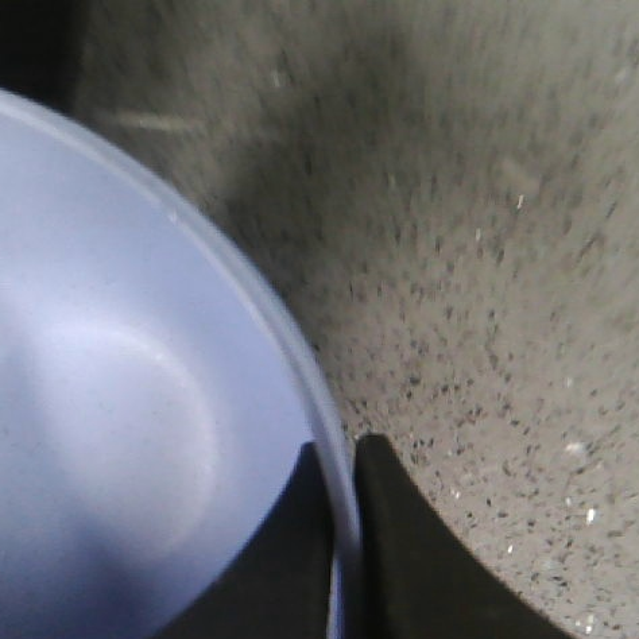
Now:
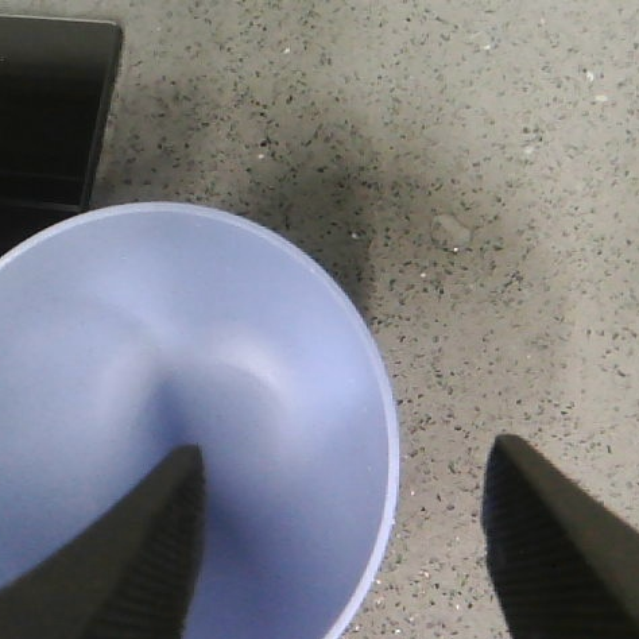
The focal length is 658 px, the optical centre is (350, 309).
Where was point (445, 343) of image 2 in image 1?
[503, 319]
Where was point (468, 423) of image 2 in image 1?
[528, 418]
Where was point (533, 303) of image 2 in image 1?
[617, 273]
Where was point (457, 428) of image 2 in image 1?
[514, 422]
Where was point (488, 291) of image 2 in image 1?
[561, 258]
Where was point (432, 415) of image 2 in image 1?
[484, 406]
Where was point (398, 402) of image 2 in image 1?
[443, 389]
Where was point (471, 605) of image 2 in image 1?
hidden
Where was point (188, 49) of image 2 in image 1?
out of view
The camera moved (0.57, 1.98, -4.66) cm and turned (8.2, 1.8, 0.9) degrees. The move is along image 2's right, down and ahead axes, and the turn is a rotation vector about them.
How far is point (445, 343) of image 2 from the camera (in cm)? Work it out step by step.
Match in image 1: (503, 319)
Lens distortion: small
With the camera's turn undone = (503, 319) rotated by (-8.2, -1.8, -0.9) degrees = (484, 411)
Parallax in y = 411 - 343 = 68 px
Pixels from centre = 411 - 309 = 102 px
Depth = (focal length * move down - pixels from centre * move ahead) / parallax = (658 * 1.98 - 102 * (-4.66)) / 68 = (1302.84 - (-475.32)) / 68 = 1778.16 / 68 = 26.1 cm
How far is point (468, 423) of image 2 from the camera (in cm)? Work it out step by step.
Match in image 1: (528, 418)
Lens distortion: small
With the camera's turn undone = (528, 418) rotated by (-8.2, -1.8, -0.9) degrees = (514, 514)
Parallax in y = 514 - 423 = 91 px
Pixels from centre = 514 - 309 = 205 px
Depth = (focal length * move down - pixels from centre * move ahead) / parallax = (658 * 1.98 - 205 * (-4.66)) / 91 = (1302.84 - (-955.3)) / 91 = 2258.14 / 91 = 24.8 cm
